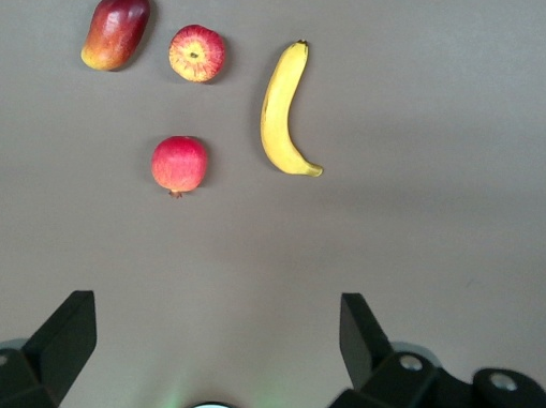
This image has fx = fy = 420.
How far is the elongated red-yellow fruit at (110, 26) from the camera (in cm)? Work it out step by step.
True size ≈ 6.6 cm
Edges: (91, 20), (141, 37)
Apparent size = √((141 - 91)² + (37 - 20)²) = 53 px
Depth = focal length × true size / apparent size = 420 × 6.6 / 53 = 52.3 cm
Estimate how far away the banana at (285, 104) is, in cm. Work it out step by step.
True size ≈ 16.4 cm
Edges: (280, 57), (294, 174)
Apparent size = √((294 - 280)² + (174 - 57)²) = 118 px
Depth = focal length × true size / apparent size = 420 × 16.4 / 118 = 58.4 cm
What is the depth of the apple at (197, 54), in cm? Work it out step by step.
True size ≈ 7.2 cm
Edges: (197, 25), (197, 81)
Apparent size = 81 - 25 = 56 px
Depth = focal length × true size / apparent size = 420 × 7.2 / 56 = 54.0 cm
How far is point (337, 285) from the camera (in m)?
0.655
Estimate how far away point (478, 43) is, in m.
0.569
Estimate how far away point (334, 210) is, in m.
0.630
